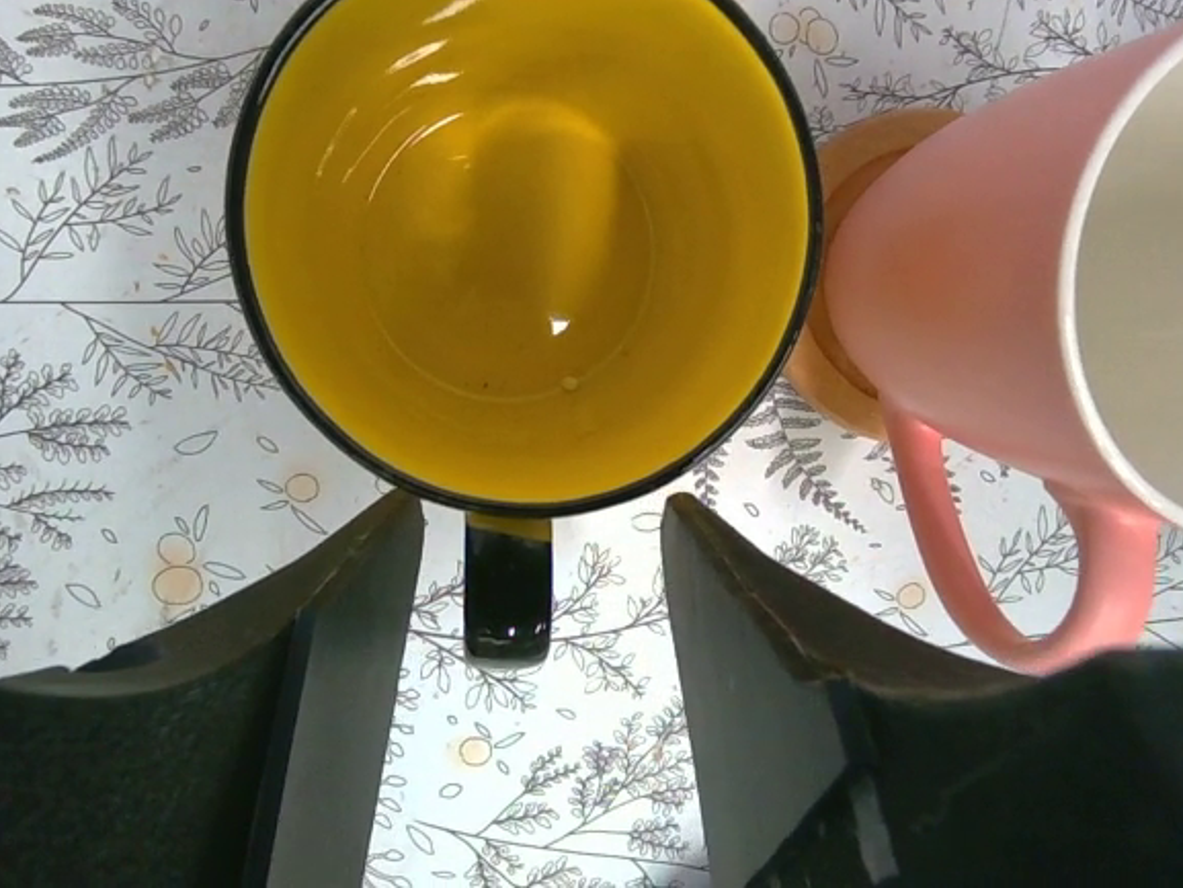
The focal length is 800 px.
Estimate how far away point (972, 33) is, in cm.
21.5
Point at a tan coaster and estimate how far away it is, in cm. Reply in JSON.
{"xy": [841, 345], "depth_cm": 21.1}
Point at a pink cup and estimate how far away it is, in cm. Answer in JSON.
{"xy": [987, 294], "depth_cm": 12.7}
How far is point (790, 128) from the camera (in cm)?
11.8
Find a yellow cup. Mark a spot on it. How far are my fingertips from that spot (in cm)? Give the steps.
Where the fingertips would meet: pixel (538, 507), depth: about 14.9 cm
Yellow cup: pixel (511, 214), depth: about 18.1 cm
Ahead = object depth - fingertip depth = 18.1 - 14.9 = 3.2 cm
Right of the fingertips: about -0.7 cm
Down from the fingertips: about -6.2 cm
Distance = sqrt(ahead^2 + right^2 + down^2) = sqrt(3.2^2 + (-0.7)^2 + (-6.2)^2) = 7.0 cm
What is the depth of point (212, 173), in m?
0.198
